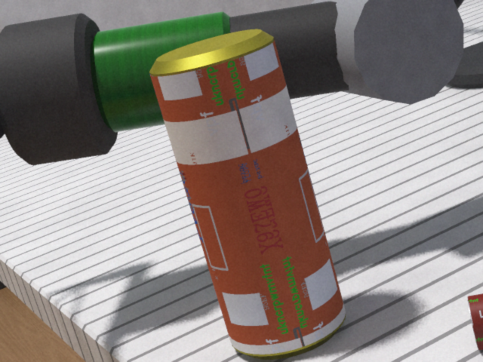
I'm trying to figure out if the can at column 250, row 193 or pixel column 72, row 210 is closer to the camera. Which?
A. pixel column 72, row 210
B. the can at column 250, row 193
B. the can at column 250, row 193
how far behind pixel column 210, row 220, depth-wise, is pixel column 401, row 236?
A. 112 mm
B. 60 mm
A. 112 mm
What's the camera depth reading for pixel column 329, row 77?
A. 630 mm
B. 449 mm
B. 449 mm
Give me the difference in range between pixel column 413, row 188 and pixel column 224, row 172, the first being farther.
A. 193 mm
B. 287 mm
C. 428 mm
A. 193 mm
